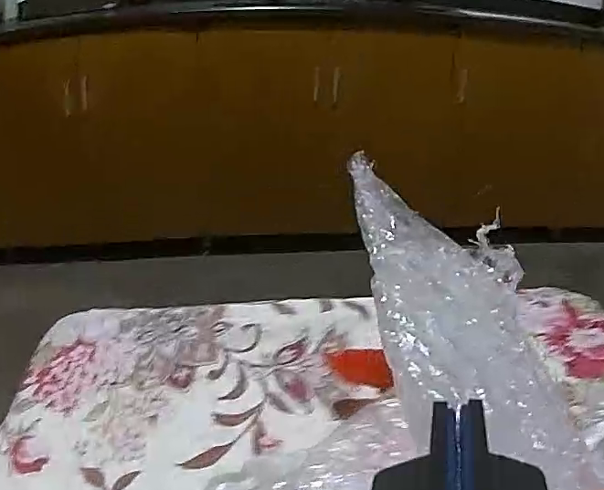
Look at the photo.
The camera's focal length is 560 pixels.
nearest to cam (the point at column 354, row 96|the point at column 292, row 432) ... The point at column 292, row 432
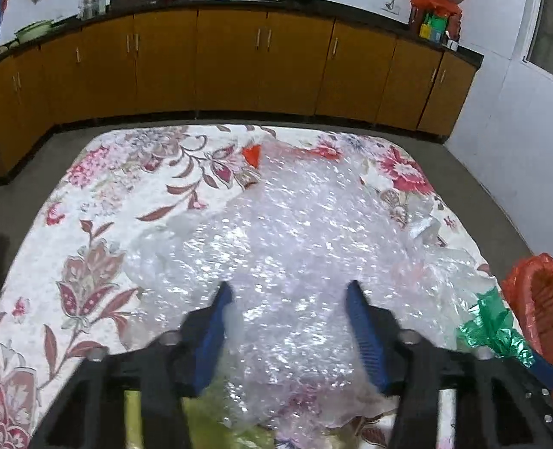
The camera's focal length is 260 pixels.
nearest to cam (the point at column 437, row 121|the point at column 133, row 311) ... The point at column 133, row 311
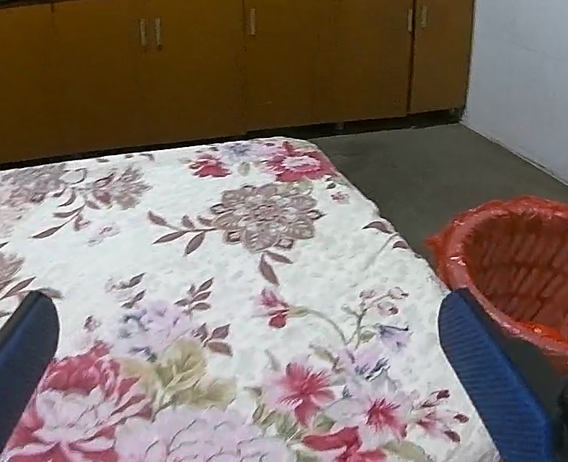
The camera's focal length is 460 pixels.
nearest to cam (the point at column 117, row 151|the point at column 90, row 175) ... The point at column 90, row 175
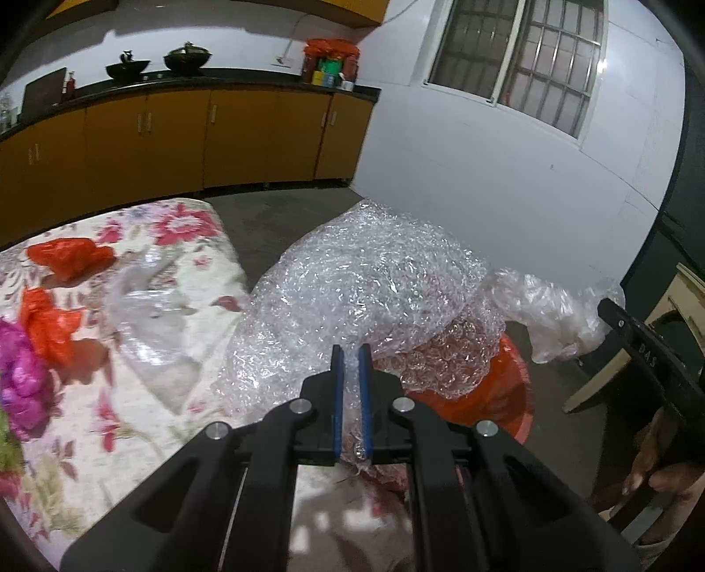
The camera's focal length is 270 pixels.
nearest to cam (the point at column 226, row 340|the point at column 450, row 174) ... The point at column 226, row 340
